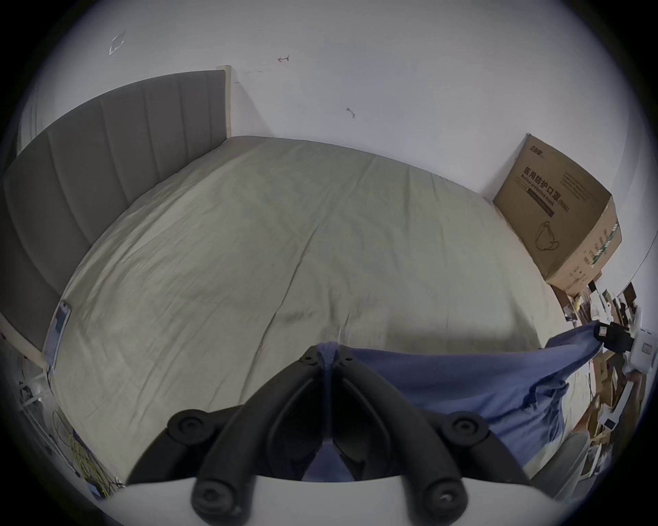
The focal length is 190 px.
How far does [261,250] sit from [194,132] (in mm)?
645

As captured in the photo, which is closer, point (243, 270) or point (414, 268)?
point (243, 270)

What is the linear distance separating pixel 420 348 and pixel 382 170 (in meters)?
0.63

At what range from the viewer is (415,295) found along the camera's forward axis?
30.4 centimetres

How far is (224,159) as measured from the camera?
21.83 inches

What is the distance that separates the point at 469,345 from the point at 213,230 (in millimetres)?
503

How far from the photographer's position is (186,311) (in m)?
0.22

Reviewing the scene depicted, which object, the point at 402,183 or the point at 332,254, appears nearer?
the point at 332,254

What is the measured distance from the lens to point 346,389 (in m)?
0.07

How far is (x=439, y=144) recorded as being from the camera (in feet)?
2.34

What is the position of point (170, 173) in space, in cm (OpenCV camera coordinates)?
(-54.6, -31.1, 47.7)

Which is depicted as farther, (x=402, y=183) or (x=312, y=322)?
(x=402, y=183)

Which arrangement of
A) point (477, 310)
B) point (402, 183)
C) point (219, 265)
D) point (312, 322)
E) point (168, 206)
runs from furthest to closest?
point (402, 183), point (168, 206), point (477, 310), point (219, 265), point (312, 322)

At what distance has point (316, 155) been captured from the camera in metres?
0.65

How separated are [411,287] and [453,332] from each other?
0.11m

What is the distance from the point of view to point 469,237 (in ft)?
1.55

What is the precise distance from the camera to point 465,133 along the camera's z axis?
0.63 m

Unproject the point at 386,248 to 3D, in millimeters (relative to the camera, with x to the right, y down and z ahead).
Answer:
(111, -29, 365)

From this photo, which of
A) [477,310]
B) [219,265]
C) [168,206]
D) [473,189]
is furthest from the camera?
[473,189]

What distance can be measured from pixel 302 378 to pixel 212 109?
96.4 centimetres

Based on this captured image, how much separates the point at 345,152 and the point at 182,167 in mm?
649

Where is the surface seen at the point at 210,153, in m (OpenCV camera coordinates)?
(-0.476, -0.443, 0.602)

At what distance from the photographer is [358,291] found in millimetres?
292
